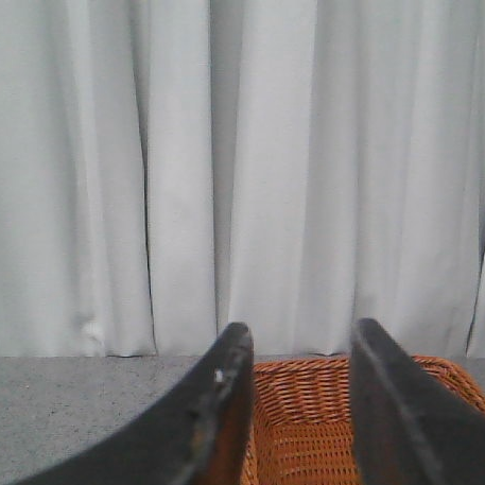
Question: What is the depth gap between the gripper fingertips and the brown wicker basket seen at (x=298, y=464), along the approach direction only?
Answer: roughly 28.9 cm

Question: For the brown wicker basket, give the up-or-down offset from the gripper's boresight in the wrist image.
Answer: down: 30.4 cm

